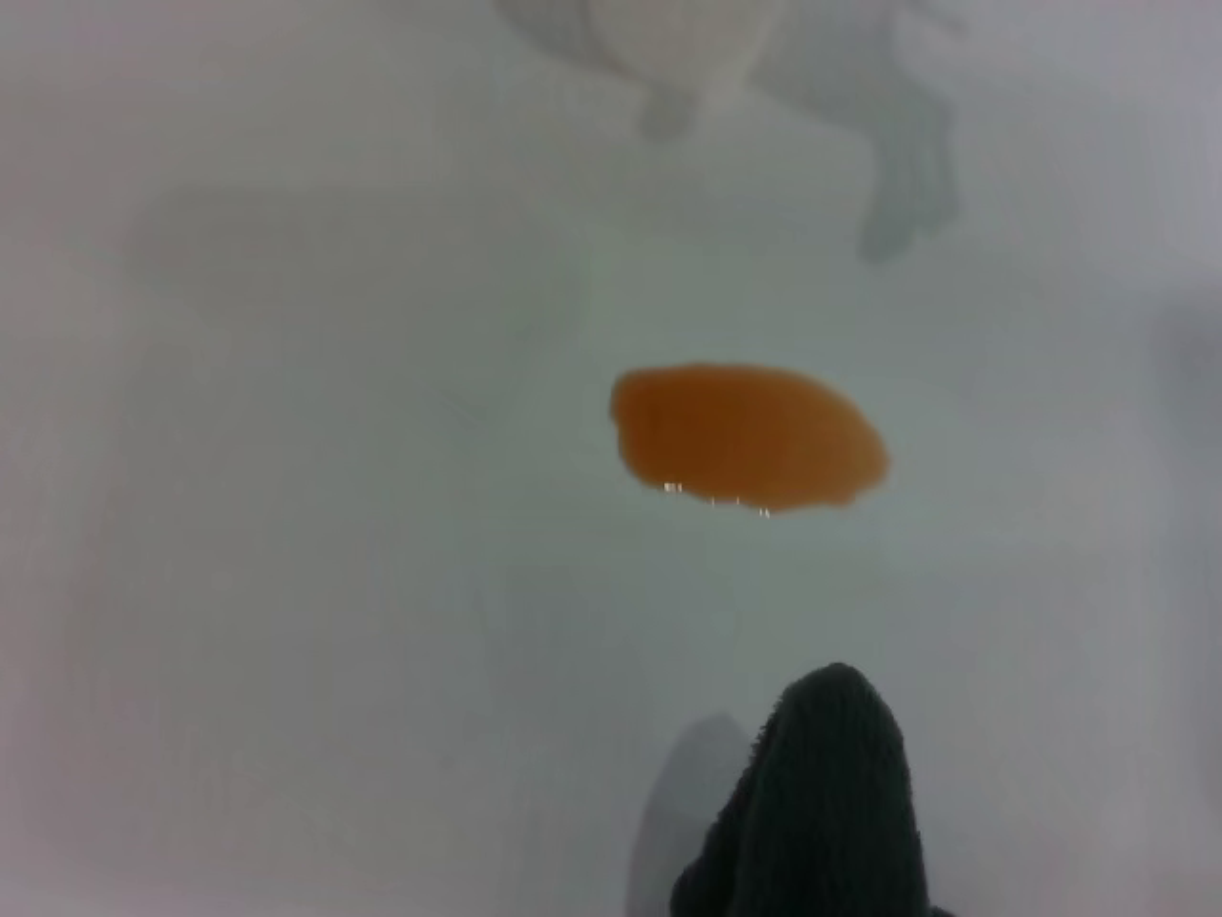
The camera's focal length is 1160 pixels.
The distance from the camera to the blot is 0.276 m.
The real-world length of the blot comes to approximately 0.066 m.
